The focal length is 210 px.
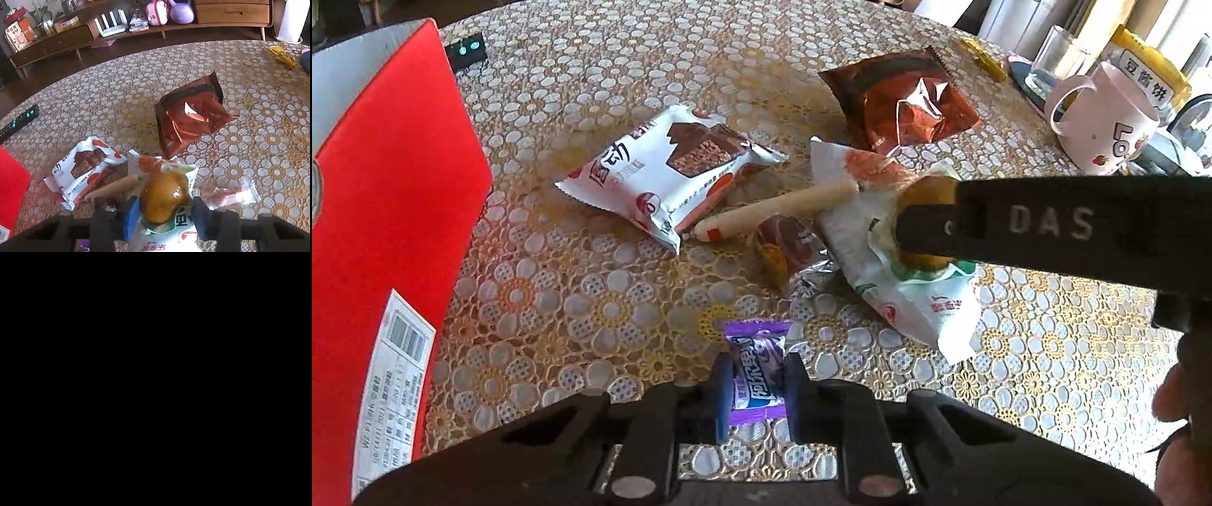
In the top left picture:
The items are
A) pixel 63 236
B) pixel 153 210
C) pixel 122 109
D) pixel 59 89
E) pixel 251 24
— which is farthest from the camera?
pixel 251 24

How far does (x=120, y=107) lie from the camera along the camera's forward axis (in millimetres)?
334

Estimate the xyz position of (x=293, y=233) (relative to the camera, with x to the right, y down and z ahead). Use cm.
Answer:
(5.6, 4.1, 6.3)

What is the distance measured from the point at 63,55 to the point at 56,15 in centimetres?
49.1

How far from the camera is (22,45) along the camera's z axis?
1.840 metres

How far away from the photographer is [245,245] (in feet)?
0.502

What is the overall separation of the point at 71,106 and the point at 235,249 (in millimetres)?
385

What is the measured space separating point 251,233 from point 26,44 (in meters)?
2.500

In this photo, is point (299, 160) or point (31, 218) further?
point (31, 218)

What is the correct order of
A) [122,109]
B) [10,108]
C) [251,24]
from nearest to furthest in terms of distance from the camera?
[122,109] < [251,24] < [10,108]

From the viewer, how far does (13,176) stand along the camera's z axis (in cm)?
24.8

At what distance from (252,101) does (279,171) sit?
11.5cm

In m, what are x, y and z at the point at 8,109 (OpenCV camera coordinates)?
(-1.448, -0.211, 1.717)

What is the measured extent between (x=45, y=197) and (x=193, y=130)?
0.213 meters

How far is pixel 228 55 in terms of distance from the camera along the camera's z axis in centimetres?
36.7

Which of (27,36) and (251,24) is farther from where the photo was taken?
(27,36)

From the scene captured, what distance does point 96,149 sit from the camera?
247 mm

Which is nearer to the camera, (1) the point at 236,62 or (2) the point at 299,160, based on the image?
(2) the point at 299,160

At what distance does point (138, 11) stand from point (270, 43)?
139.8 centimetres

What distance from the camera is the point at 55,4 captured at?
169.6 centimetres

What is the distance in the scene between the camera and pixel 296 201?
16.6cm

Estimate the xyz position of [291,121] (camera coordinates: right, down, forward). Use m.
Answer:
(0.176, -0.011, 0.232)

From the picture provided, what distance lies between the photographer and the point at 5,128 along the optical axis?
1.267 feet
